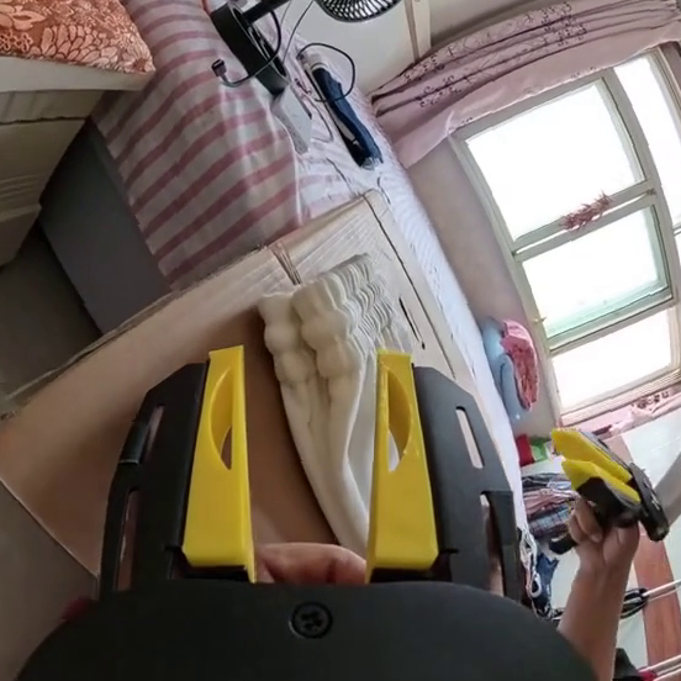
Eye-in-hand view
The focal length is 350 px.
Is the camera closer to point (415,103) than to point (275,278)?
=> No
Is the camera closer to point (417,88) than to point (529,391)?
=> Yes
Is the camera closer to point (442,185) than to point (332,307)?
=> No
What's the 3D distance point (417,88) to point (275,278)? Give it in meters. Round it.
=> 3.3 m
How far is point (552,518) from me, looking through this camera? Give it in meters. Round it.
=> 2.9 m
